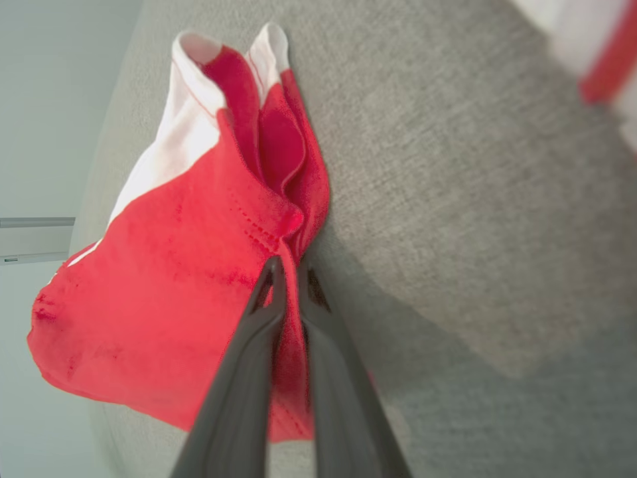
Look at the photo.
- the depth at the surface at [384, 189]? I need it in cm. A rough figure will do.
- The depth is 8 centimetres.
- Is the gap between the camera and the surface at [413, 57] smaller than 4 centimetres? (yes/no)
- no
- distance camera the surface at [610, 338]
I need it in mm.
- 58 millimetres or so.
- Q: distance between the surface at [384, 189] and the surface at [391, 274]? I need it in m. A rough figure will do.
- They're about 0.02 metres apart.
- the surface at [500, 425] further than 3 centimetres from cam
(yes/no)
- yes
